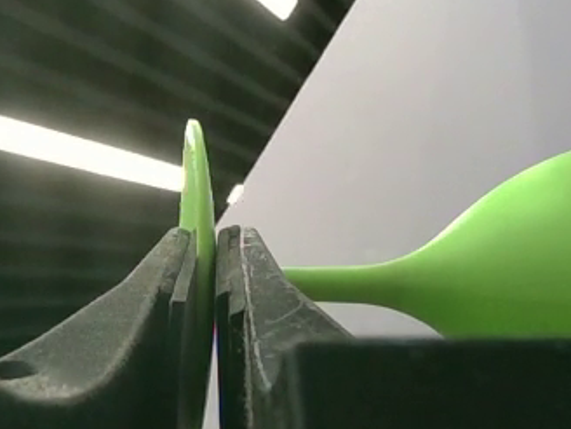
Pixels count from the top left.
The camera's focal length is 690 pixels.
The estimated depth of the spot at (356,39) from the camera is 38.6 inches.
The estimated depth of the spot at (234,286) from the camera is 4.4 inches.
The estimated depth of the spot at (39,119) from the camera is 85.3 inches.
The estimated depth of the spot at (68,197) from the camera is 98.7 inches.
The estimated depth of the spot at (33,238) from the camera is 97.5 inches.
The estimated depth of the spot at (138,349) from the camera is 3.3 inches.
